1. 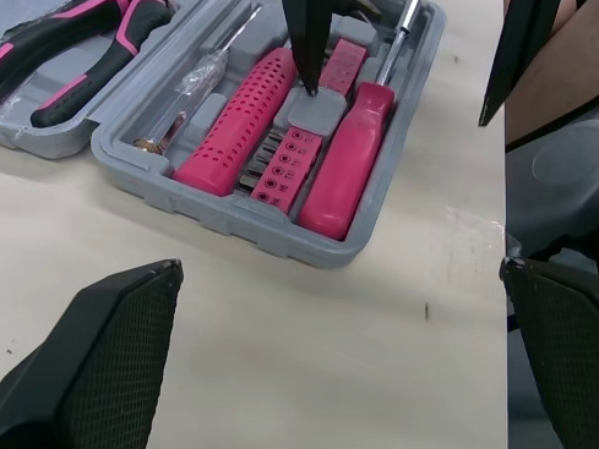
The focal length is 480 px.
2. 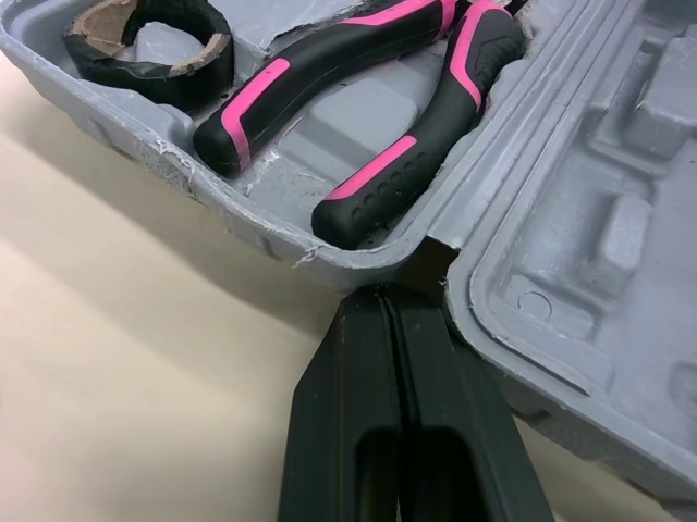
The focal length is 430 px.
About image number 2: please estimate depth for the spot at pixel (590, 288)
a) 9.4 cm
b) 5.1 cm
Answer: a
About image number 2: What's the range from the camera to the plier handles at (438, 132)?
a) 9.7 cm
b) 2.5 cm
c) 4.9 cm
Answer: a
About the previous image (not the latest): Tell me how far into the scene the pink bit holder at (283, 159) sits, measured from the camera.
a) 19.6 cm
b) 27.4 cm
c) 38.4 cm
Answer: a
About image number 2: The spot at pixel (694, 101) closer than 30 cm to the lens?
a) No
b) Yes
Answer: b
